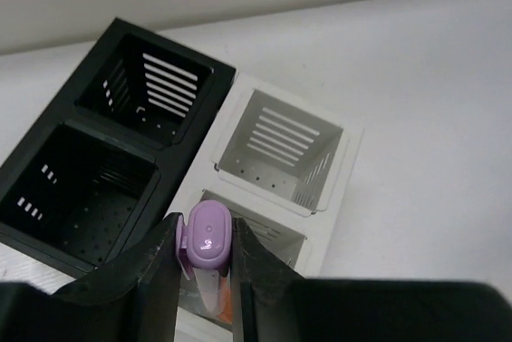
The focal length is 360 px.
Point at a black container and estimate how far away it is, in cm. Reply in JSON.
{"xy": [91, 177], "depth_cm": 32.4}
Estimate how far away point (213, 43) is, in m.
0.444
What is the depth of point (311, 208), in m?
0.253
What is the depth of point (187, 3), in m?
0.418
